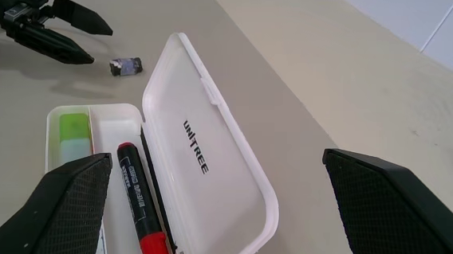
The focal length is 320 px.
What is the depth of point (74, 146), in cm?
27.2
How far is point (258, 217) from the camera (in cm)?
16.3
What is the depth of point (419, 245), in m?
0.062
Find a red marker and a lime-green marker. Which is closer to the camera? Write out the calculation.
Red marker: at (151, 235), depth ~ 22.0 cm
Lime-green marker: at (74, 125), depth ~ 28.9 cm
Comparison: 22.0 < 28.9
Closer: red marker
